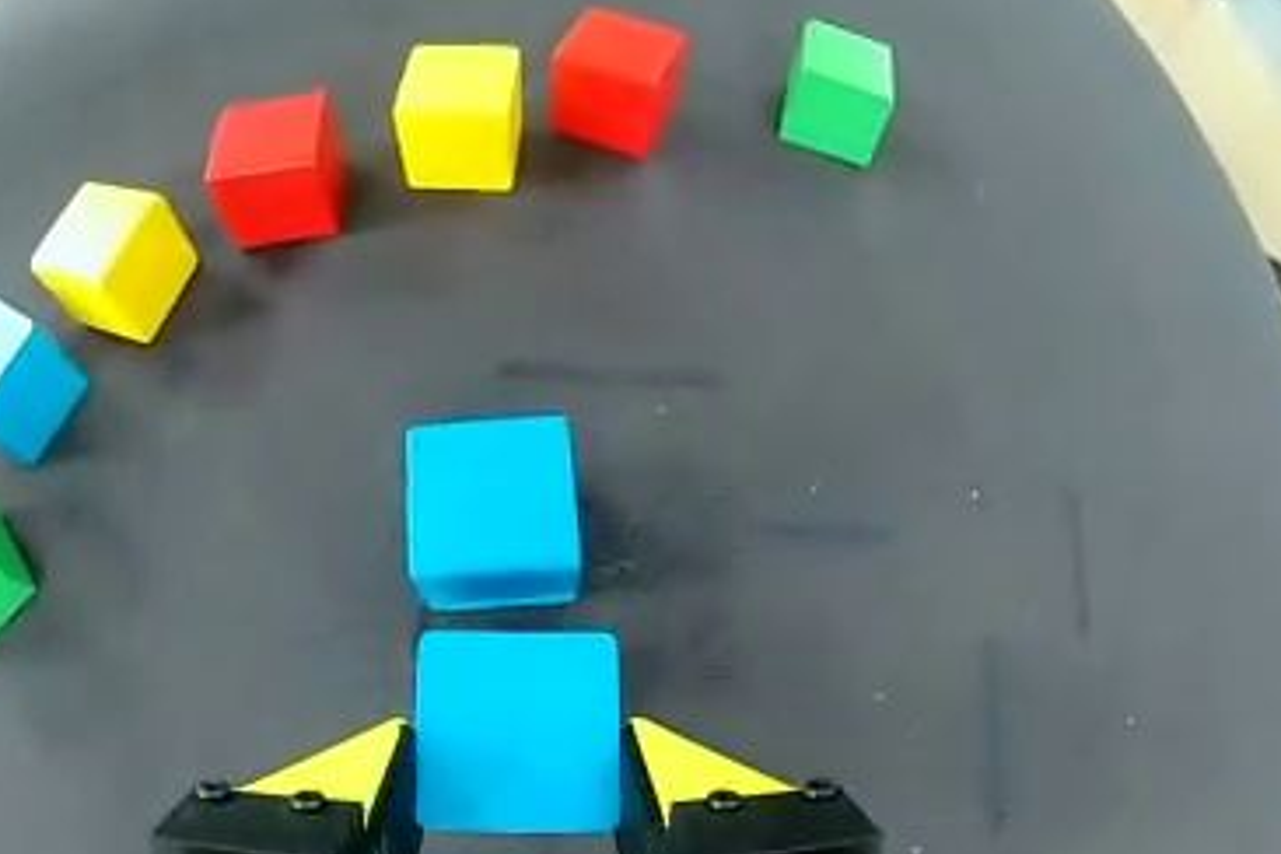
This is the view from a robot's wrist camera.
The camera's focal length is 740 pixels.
Q1. How wide do my fingers need to spread to hold the blue cube at <516, 722>? A rough figure will do. Say it as you would aloud.
A1. Twenty-eight millimetres

Q2. Tell me the distance between the camera and the blue cube at <516, 722>. A rough figure will do. Say it as you would aloud.
A2. Ninety-seven millimetres

